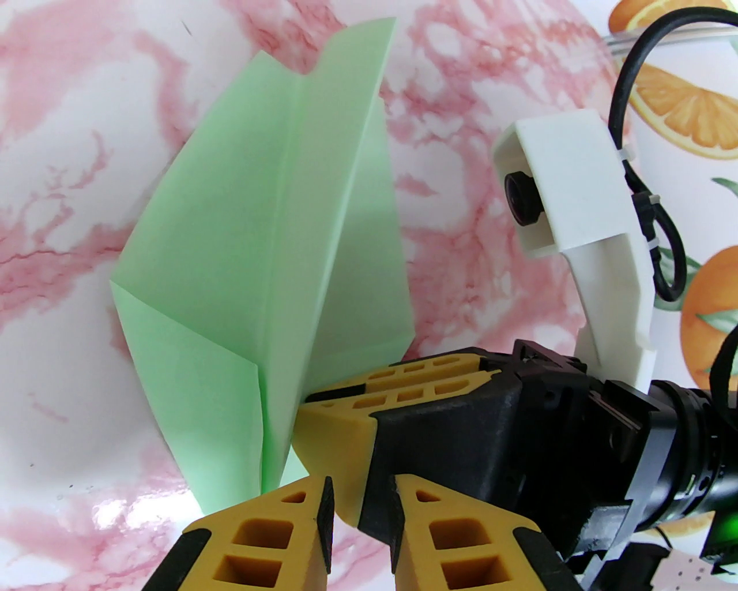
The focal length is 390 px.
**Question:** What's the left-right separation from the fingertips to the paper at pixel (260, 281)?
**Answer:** 2.5 cm left

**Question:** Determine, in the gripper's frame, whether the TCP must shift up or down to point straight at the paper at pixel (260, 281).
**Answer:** up

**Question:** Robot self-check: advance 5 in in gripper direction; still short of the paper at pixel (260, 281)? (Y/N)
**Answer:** N

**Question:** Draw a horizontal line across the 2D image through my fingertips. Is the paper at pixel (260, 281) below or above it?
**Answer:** above

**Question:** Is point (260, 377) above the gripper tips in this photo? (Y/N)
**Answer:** Y

